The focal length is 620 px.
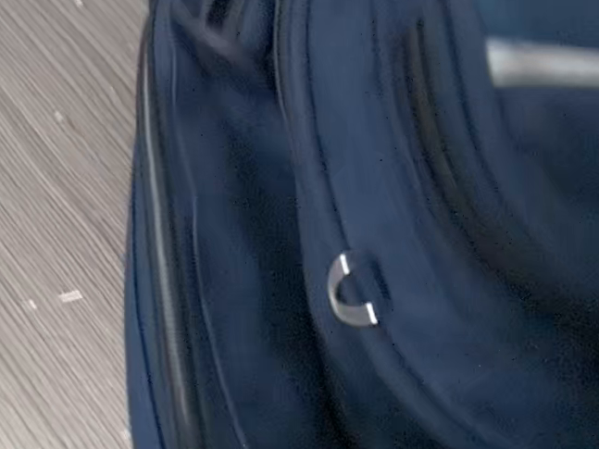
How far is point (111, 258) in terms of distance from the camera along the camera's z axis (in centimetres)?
26.0

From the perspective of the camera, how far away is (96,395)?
24.0cm

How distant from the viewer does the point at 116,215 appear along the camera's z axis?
267mm

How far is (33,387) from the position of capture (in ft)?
0.780

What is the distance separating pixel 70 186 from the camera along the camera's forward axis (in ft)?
0.879
